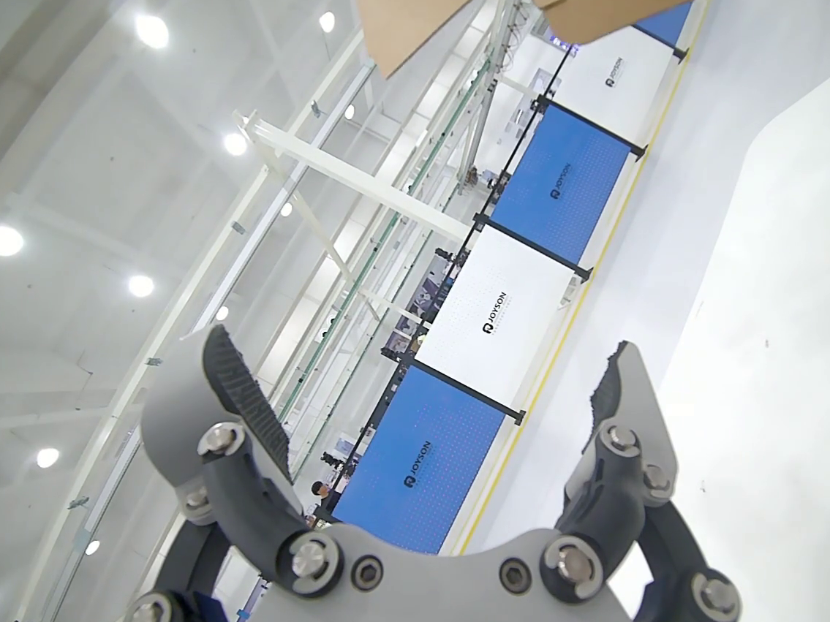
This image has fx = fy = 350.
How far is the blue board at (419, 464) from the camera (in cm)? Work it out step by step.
Real size: about 85.7 cm
Edges: (372, 440), (468, 489)
Size in pixels = sqrt((468 - 372)^2 + (489 - 440)^2) = 108 px
Depth = focal length * real size / size in pixels = 350 * 85.7 / 108 = 277.7 cm
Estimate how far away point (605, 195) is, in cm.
314.8
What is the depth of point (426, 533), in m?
2.721
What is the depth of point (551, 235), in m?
3.117
